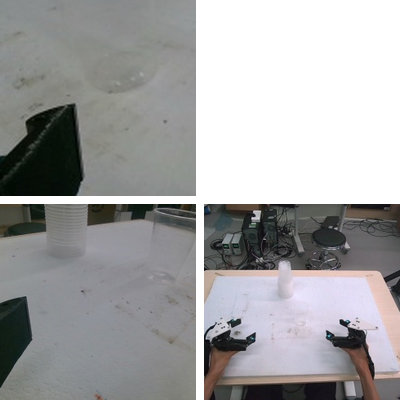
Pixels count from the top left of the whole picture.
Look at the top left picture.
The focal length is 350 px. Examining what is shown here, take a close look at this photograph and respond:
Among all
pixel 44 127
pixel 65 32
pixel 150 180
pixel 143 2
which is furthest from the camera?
pixel 65 32

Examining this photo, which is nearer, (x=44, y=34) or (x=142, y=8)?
(x=142, y=8)

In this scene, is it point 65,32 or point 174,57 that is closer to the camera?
point 174,57

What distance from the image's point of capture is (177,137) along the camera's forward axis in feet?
0.592

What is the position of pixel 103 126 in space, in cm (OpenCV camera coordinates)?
(0.4, 1.6, 20.0)

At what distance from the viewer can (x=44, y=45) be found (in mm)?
288

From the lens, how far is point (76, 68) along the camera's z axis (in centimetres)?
25.3

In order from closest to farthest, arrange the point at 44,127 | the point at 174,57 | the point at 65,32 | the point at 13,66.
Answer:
the point at 44,127 < the point at 174,57 < the point at 13,66 < the point at 65,32

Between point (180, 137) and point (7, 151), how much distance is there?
0.094 m

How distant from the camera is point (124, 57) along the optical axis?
210mm

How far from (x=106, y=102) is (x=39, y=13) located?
6.08 inches

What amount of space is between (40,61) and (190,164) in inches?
5.78

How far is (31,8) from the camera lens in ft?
1.147

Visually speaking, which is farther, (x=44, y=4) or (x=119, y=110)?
(x=44, y=4)

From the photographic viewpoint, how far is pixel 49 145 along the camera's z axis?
86mm

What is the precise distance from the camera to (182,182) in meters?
0.158

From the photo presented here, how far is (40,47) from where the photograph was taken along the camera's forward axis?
288 mm

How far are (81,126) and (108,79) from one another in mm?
34

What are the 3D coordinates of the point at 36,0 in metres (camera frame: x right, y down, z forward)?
(-0.057, -0.095, 0.364)

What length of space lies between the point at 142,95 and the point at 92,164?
0.057 metres

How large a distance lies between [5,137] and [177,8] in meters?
0.175

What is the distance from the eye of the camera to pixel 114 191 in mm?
164

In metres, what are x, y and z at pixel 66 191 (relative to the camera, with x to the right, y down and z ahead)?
(-0.008, 0.024, 0.093)
